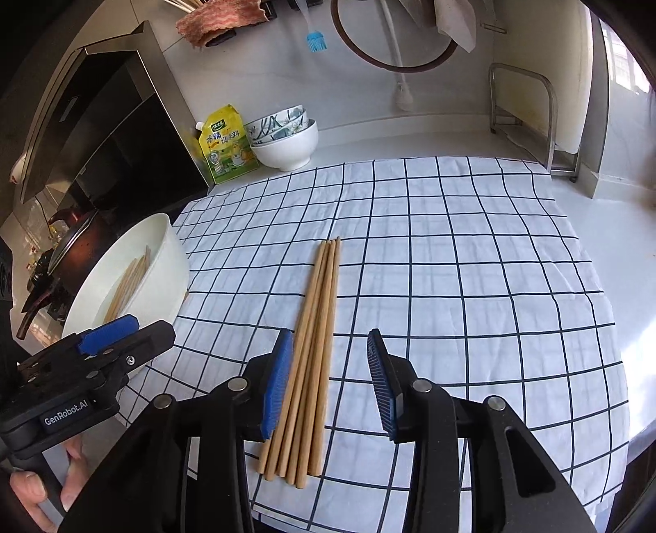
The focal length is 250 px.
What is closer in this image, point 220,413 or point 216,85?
point 220,413

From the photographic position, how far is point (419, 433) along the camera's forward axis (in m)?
0.060

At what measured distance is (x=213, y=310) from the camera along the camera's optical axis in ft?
0.876

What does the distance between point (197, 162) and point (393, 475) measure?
0.639 m

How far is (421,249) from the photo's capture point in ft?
0.792

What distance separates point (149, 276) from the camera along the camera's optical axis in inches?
8.55

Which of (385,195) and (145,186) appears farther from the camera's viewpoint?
(145,186)

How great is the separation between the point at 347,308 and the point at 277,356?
0.132 metres

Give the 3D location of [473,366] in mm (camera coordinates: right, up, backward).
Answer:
(107, -64, -157)

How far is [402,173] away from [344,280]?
0.190 m

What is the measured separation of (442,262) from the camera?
224 mm

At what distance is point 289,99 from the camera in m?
0.424

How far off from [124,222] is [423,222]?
87.6cm

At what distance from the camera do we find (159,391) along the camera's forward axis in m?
0.211

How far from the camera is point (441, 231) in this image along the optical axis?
0.248m

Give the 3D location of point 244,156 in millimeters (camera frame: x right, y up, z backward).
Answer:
(-192, 280, -503)

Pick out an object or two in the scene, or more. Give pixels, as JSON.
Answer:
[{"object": "pot", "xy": [77, 242]}]

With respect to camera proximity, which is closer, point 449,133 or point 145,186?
point 449,133
